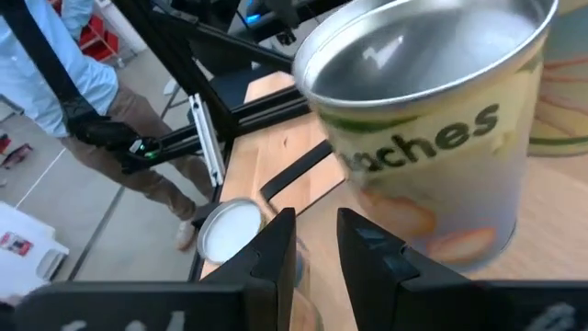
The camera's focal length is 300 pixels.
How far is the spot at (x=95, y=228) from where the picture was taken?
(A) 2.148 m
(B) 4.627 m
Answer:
A
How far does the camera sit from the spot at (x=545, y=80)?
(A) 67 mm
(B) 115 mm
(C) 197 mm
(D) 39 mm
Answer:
B
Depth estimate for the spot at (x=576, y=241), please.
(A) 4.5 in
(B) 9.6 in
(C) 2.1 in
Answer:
A
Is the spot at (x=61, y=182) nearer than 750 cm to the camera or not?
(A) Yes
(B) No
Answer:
A
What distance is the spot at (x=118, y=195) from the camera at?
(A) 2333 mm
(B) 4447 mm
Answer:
A
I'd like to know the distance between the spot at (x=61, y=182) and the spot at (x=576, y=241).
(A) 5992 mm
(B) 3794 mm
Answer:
B
